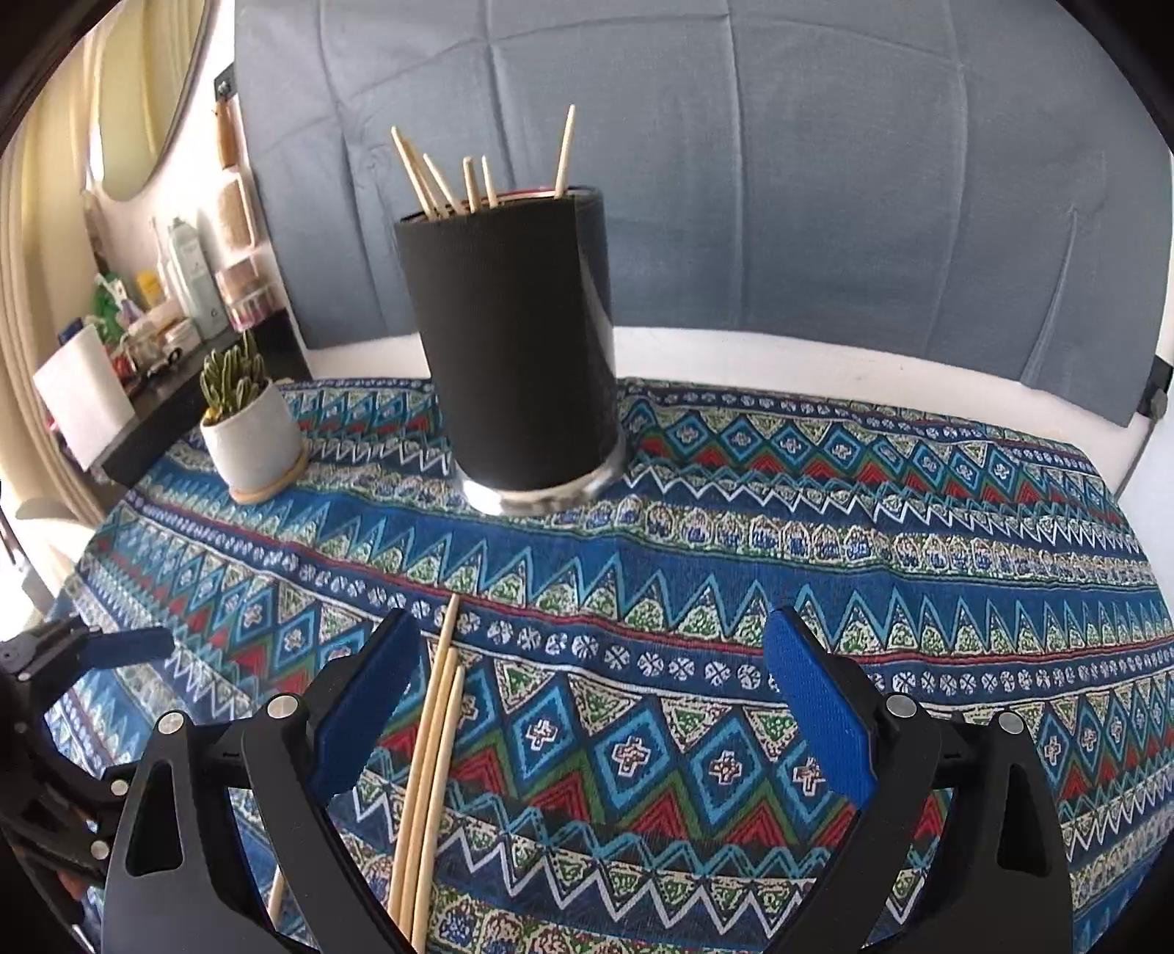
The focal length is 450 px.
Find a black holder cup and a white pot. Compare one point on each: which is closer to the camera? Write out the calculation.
Black holder cup: at (507, 286), depth ≈ 17.6 cm
White pot: at (254, 448), depth ≈ 26.4 cm
Compare the depths: 17.6 < 26.4
Answer: black holder cup
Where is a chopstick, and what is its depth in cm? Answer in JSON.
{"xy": [458, 680], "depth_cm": 17.8}
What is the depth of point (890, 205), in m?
0.26
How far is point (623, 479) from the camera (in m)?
0.27
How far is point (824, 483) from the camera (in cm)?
25.0
